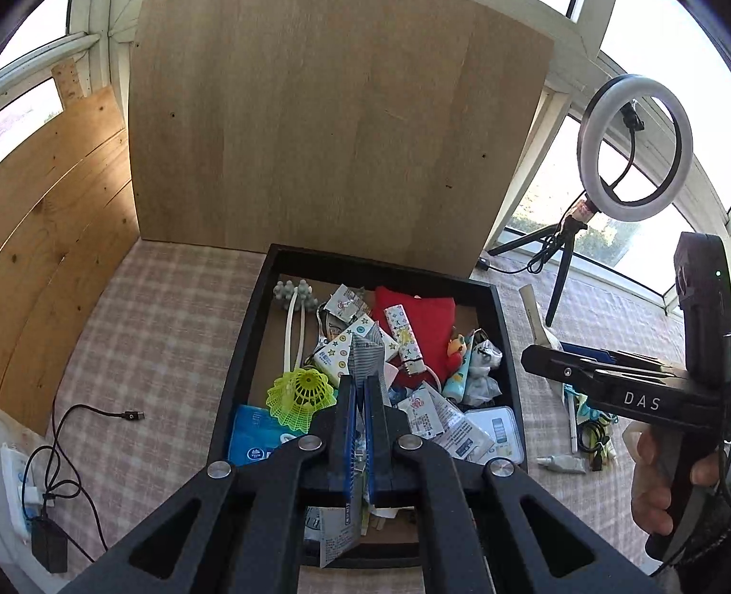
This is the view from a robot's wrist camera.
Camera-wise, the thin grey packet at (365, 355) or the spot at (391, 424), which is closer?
the spot at (391, 424)
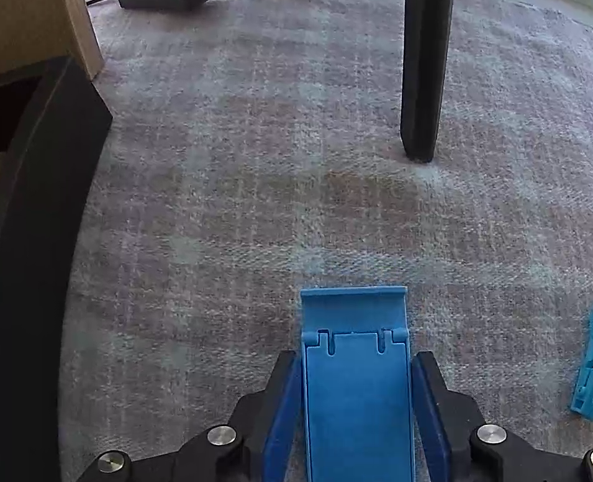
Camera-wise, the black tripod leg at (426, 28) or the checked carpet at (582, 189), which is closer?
the black tripod leg
